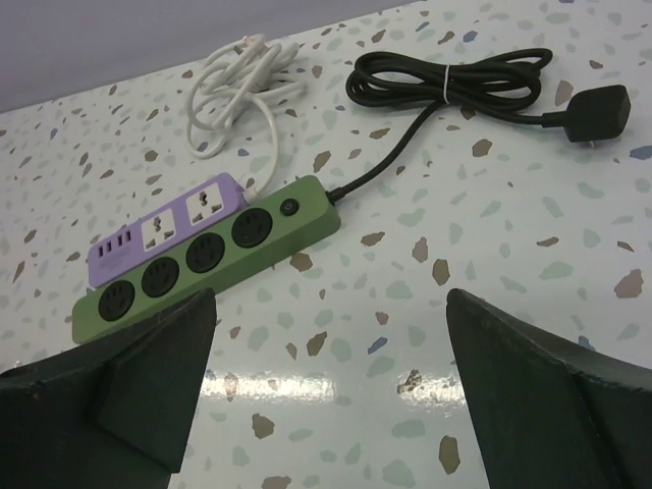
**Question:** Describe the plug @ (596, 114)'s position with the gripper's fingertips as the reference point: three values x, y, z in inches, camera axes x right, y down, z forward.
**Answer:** 7.1, -4.4, 4.8

